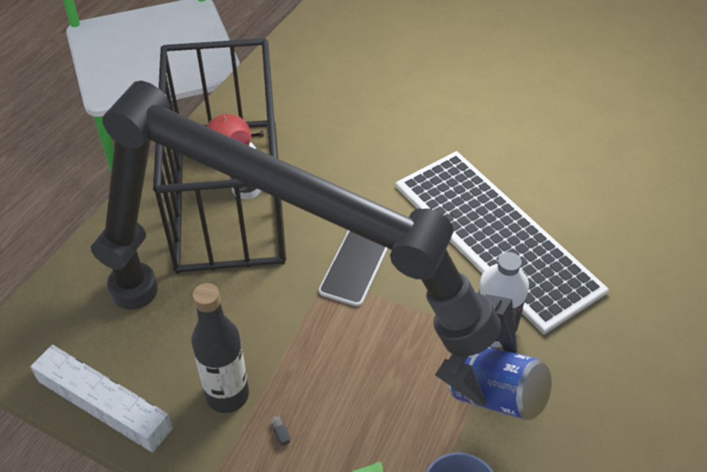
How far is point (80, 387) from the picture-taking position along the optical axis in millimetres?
1134

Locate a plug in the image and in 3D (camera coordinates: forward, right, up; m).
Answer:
(280, 431), at (1.123, -0.095, -0.257)

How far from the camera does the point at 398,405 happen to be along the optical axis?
1162mm

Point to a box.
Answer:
(102, 398)

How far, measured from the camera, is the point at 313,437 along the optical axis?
1.131 meters

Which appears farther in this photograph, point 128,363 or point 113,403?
point 128,363

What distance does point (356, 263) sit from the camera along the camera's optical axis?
4.300 feet

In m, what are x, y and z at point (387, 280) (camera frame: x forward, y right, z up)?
(1.301, 0.051, -0.068)

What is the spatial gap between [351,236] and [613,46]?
0.714 meters

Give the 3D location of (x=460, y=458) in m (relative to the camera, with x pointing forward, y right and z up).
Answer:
(1.028, 0.129, -0.267)

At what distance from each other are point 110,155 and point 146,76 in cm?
24.8

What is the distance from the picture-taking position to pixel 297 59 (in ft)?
5.398

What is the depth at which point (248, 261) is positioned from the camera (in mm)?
1306

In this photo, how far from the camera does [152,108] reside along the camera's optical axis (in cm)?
95.1

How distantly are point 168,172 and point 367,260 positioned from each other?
0.330 metres

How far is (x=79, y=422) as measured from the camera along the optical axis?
1.145 meters

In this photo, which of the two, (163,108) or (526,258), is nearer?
(163,108)

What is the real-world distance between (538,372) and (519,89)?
72.2 centimetres

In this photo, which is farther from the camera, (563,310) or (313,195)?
(563,310)
